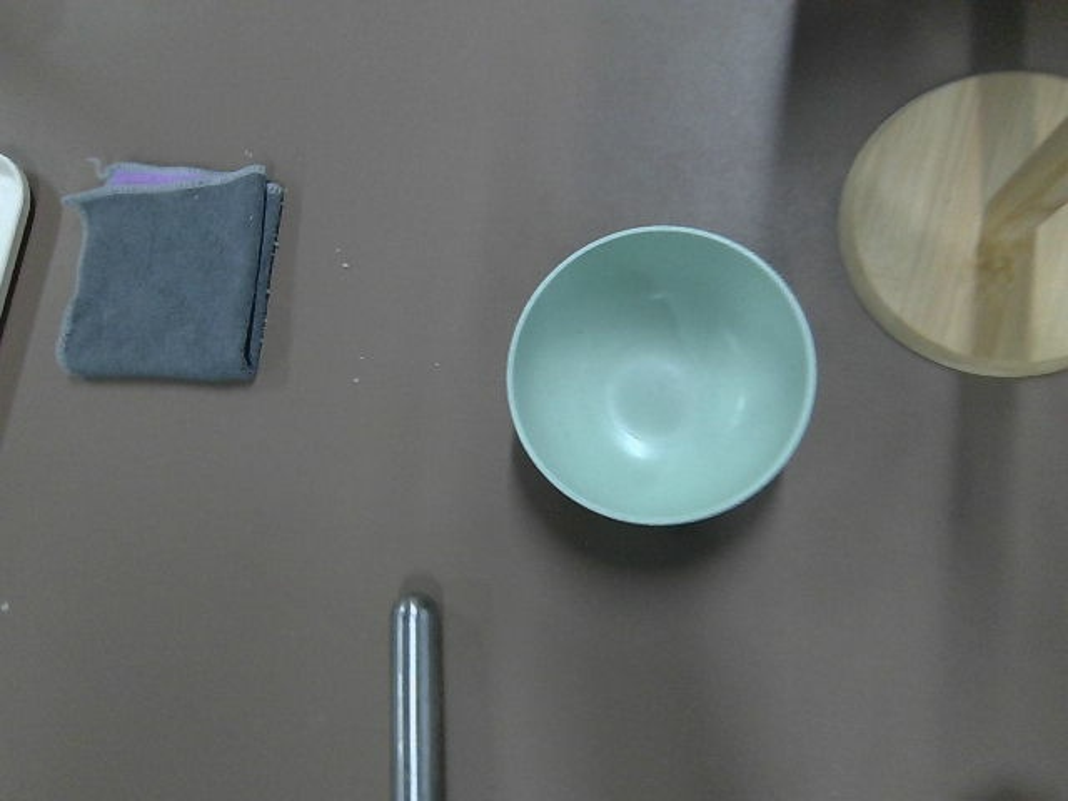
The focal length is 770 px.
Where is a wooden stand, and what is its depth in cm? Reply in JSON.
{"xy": [952, 224], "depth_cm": 37.0}
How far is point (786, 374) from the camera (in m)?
0.342
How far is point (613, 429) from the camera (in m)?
0.387
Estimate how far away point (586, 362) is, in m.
0.389
